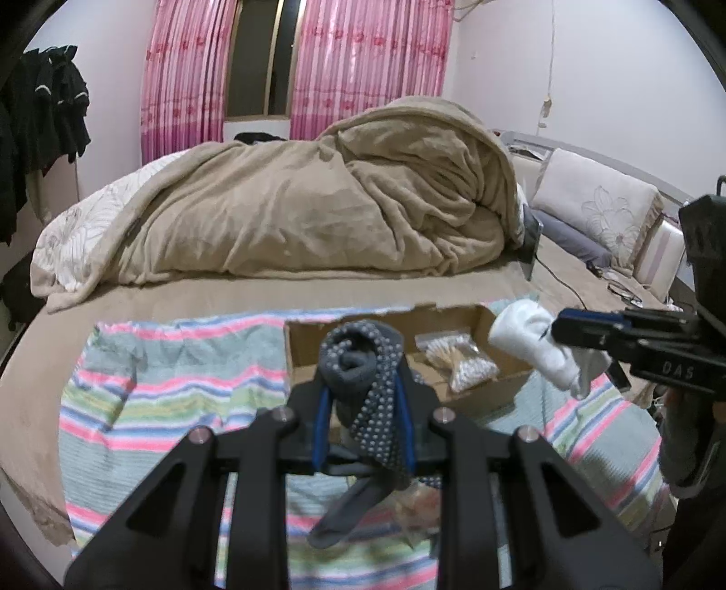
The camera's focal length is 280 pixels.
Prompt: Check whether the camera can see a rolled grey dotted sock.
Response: yep

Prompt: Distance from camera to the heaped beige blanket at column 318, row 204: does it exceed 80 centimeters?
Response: nope

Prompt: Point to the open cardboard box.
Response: column 508, row 390

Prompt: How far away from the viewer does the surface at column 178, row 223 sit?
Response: 42.7 centimeters

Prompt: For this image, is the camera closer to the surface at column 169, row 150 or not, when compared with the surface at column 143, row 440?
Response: nope

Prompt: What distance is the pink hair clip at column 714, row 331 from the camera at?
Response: no pink hair clip in view

